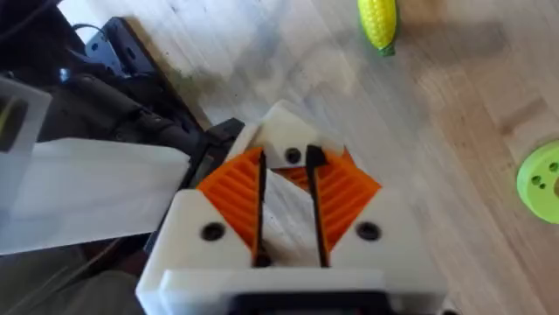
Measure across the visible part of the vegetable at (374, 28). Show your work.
Real size ≈ 3.2 cm
Edge pixels: (362, 28), (396, 28)
Size in the image = 396 − 362 = 34 px
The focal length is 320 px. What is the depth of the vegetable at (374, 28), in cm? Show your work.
Depth = focal length × real size ÷ size in the image = 320 × 3.2 ÷ 34 = 30.1 cm
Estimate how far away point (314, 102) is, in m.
0.371
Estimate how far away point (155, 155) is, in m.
0.195
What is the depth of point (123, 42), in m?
0.399
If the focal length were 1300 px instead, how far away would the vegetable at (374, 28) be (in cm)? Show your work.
Depth = focal length × real size ÷ size in the image = 1300 × 3.2 ÷ 34 = 122.4 cm
